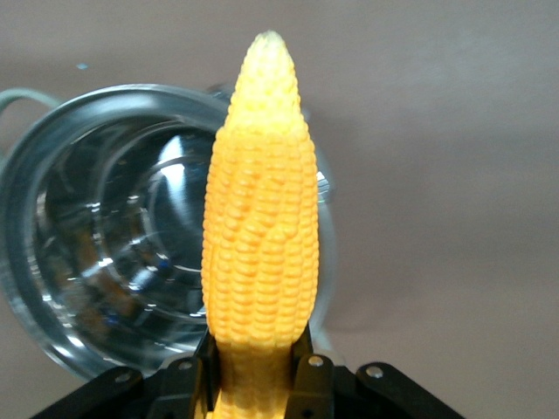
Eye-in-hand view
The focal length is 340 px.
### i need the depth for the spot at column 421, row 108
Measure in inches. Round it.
around 12 inches

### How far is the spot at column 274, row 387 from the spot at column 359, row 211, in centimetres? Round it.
around 24 centimetres

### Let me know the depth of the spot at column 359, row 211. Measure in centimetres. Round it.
around 34 centimetres

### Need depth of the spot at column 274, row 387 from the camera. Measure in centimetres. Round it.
around 13 centimetres

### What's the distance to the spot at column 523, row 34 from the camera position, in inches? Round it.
around 11 inches

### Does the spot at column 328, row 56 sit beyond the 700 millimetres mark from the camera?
no

